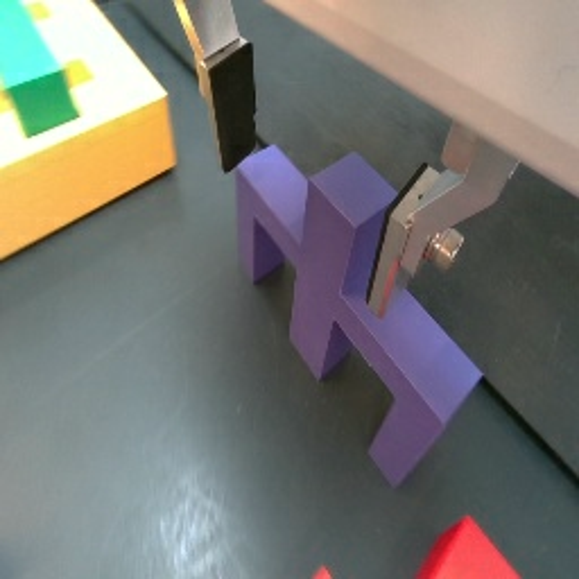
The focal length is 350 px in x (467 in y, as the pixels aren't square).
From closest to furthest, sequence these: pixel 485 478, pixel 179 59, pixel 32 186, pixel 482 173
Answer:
pixel 482 173 → pixel 485 478 → pixel 32 186 → pixel 179 59

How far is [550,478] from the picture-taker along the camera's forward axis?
20.6 centimetres

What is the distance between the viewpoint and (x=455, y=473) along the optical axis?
20.4 centimetres

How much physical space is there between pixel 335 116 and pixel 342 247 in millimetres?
159

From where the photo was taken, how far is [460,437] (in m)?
0.21

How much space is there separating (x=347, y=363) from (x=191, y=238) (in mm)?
139

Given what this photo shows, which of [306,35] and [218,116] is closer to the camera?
[218,116]

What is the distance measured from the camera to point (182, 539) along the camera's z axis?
179 millimetres

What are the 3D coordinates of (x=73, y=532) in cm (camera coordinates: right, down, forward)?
(-10.6, 9.2, 17.7)

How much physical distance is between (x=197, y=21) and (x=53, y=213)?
0.626ft

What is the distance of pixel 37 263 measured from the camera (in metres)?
0.26

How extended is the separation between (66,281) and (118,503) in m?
0.13

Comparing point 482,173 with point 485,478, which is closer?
point 482,173

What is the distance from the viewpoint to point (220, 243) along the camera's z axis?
0.908ft

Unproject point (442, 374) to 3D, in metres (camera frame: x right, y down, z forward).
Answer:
(0.071, 0.029, 0.156)

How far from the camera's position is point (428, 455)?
20.8cm

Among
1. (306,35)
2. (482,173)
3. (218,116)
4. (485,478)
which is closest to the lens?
(482,173)

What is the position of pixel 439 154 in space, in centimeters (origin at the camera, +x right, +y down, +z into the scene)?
(10.9, -7.0, 24.4)

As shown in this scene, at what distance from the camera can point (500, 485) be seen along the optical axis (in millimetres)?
202

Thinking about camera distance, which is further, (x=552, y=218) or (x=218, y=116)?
(x=552, y=218)

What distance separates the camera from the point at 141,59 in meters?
0.40

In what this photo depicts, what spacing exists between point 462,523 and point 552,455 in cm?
9.5

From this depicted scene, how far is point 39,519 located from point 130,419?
5.4 cm
